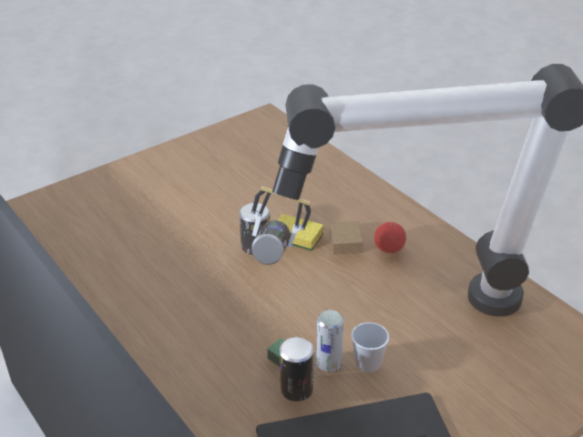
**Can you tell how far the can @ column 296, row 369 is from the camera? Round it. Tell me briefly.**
I'd estimate 5 ft.

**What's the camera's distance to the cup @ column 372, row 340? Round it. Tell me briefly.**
6 ft, roughly.

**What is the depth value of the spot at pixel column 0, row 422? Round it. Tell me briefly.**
Roughly 8 ft from the viewpoint.

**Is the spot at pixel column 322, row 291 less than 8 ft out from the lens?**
Yep

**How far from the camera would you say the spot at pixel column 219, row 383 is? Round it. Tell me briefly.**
That's 6 ft.

